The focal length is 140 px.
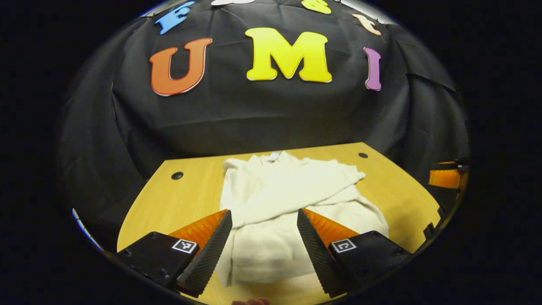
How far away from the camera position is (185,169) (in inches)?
18.65

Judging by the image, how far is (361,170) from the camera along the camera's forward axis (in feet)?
1.52

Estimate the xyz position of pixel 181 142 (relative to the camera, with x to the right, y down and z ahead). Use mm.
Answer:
(-402, -53, 541)

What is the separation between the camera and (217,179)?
435mm

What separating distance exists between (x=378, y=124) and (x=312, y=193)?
0.61m

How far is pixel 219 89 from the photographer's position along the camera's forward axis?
462mm

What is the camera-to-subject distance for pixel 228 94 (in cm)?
47.9

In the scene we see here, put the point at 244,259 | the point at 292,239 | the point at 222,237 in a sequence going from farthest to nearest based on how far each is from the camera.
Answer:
1. the point at 292,239
2. the point at 244,259
3. the point at 222,237

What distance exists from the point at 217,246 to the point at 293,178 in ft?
1.19

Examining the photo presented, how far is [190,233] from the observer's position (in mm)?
74

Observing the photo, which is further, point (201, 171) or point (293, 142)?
point (293, 142)

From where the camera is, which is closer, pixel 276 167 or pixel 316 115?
pixel 276 167

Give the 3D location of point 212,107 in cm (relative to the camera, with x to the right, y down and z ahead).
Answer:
(-22.8, -20.3, 49.4)

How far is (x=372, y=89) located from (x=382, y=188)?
555 mm

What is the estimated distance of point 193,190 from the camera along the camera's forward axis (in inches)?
14.73

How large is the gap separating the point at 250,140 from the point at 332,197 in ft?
1.34

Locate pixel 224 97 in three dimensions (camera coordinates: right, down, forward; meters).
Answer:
(-0.178, -0.243, 0.482)

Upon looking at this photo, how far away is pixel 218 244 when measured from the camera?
8.3 cm

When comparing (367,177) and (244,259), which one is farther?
(367,177)

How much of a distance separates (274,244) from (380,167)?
21.25 inches

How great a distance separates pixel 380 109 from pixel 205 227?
2.818 ft

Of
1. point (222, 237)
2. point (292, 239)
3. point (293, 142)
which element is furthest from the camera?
point (293, 142)

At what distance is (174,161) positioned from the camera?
0.52 m
